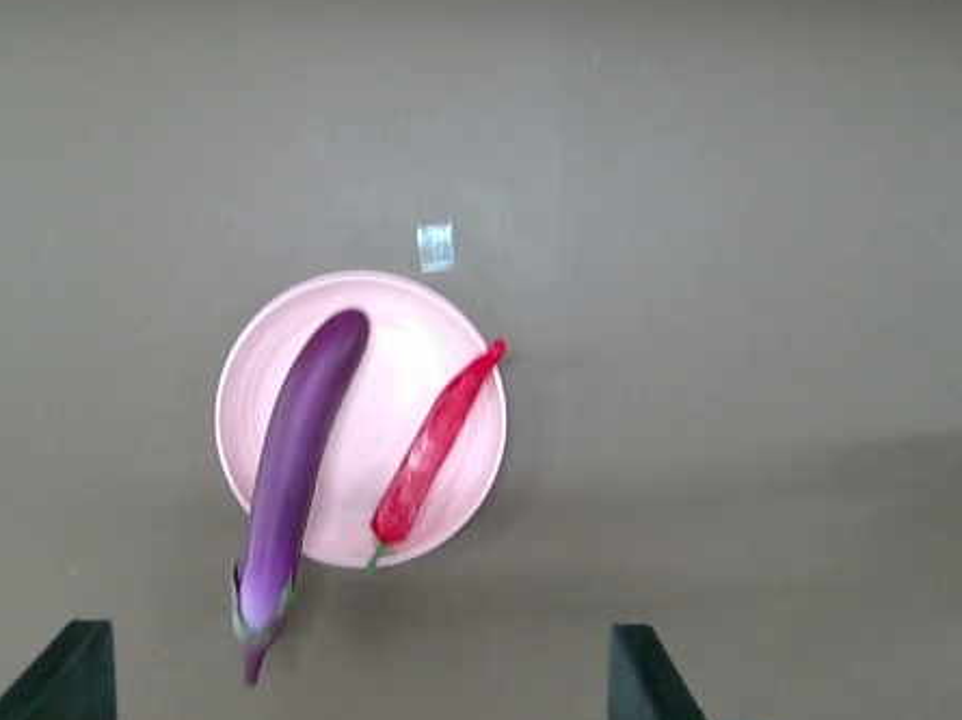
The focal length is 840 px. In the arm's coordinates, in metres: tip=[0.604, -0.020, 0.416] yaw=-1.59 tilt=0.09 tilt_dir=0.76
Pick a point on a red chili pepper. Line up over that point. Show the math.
Red chili pepper: at (442, 424)
Going straight down, the gripper lands at: (440, 403)
Error right in the image ≈ 0.000 m
Error up in the image ≈ -0.013 m
Image right, in the arm's axes = (cos(yaw), sin(yaw)) = (cos(-1.59), sin(-1.59)) = (-0.019, -1.000)
Image up, in the arm's axes = (-sin(yaw), cos(yaw)) = (1.000, -0.019)
Move = error right × image right + error up × image up = 0.000 × (-0.019, -1.000) + (-0.013) × (1.000, -0.019) = (-0.013, 0.000) m
Goal = tip + move = (0.604, -0.020) + (-0.013, 0.000) = (0.591, -0.020) m
Length of the move = √((-0.013)² + 0.000²) = 0.013 m
Lined up already (within 0.02 m)? 0.013 < 0.02, so yes
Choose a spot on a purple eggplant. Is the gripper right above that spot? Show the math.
Purple eggplant: at (312, 392)
Going straight down, the gripper lands at: (440, 403)
Error right in the image ≈ -0.081 m
Error up in the image ≈ 0.011 m
Image right, in the arm's axes = (cos(yaw), sin(yaw)) = (cos(-1.59), sin(-1.59)) = (-0.019, -1.000)
Image up, in the arm's axes = (-sin(yaw), cos(yaw)) = (1.000, -0.019)
Move = error right × image right + error up × image up = -0.081 × (-0.019, -1.000) + 0.011 × (1.000, -0.019) = (0.013, 0.081) m
Goal = tip + move = (0.604, -0.020) + (0.013, 0.081) = (0.617, 0.061) m
Length of the move = √(0.013² + 0.081²) = 0.082 m
Lined up (within 0.02 m)? 0.082 ≥ 0.02, so no
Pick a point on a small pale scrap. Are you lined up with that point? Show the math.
Small pale scrap: at (437, 234)
Going straight down, the gripper lands at: (440, 403)
Error right in the image ≈ 0.000 m
Error up in the image ≈ 0.114 m
Image right, in the arm's axes = (cos(yaw), sin(yaw)) = (cos(-1.59), sin(-1.59)) = (-0.019, -1.000)
Image up, in the arm's axes = (-sin(yaw), cos(yaw)) = (1.000, -0.019)
Move = error right × image right + error up × image up = 0.000 × (-0.019, -1.000) + 0.114 × (1.000, -0.019) = (0.114, -0.002) m
Goal = tip + move = (0.604, -0.020) + (0.114, -0.002) = (0.718, -0.022) m
Length of the move = √(0.114² + (-0.002)²) = 0.114 m
Lined up (within 0.02 m)? 0.114 ≥ 0.02, so no
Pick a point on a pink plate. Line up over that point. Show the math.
Pink plate: at (422, 342)
Going straight down, the gripper lands at: (440, 403)
Error right in the image ≈ -0.012 m
Error up in the image ≈ 0.041 m
Image right, in the arm's axes = (cos(yaw), sin(yaw)) = (cos(-1.59), sin(-1.59)) = (-0.019, -1.000)
Image up, in the arm's axes = (-sin(yaw), cos(yaw)) = (1.000, -0.019)
Move = error right × image right + error up × image up = -0.012 × (-0.019, -1.000) + 0.041 × (1.000, -0.019) = (0.041, 0.011) m
Goal = tip + move = (0.604, -0.020) + (0.041, 0.011) = (0.645, -0.009) m
Length of the move = √(0.041² + 0.011²) = 0.042 m
Lined up already (within 0.02 m)? 0.042 ≥ 0.02, so no
